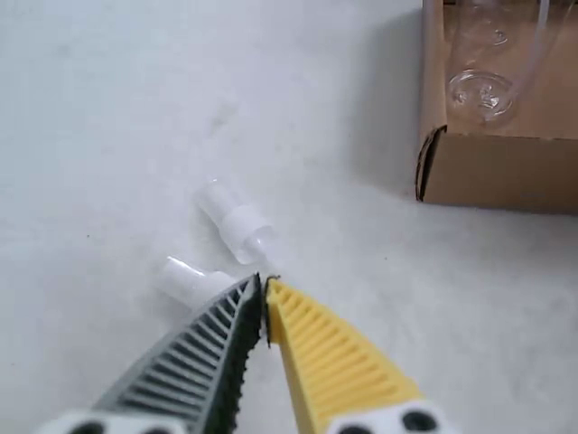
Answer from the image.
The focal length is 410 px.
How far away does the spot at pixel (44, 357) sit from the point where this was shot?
About 7.3 in
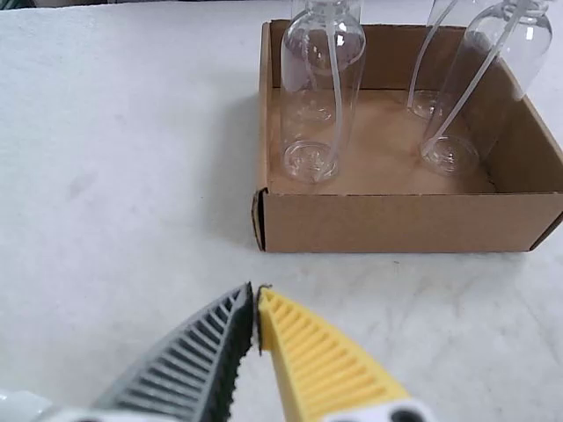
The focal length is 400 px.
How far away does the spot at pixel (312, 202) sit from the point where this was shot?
About 7.5 in
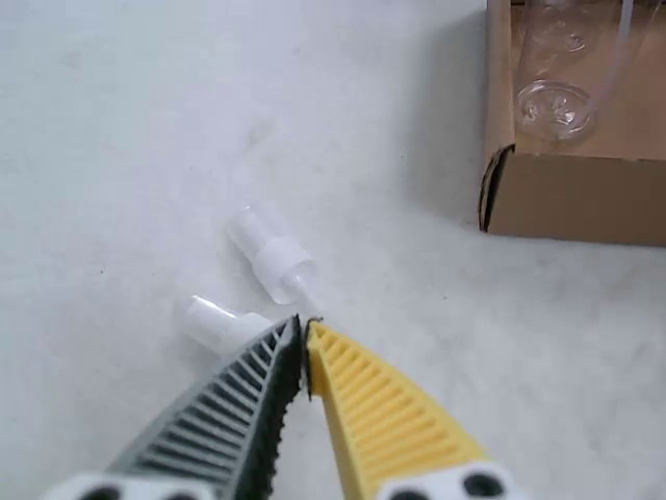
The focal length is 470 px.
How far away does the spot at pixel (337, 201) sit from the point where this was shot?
About 8.6 in
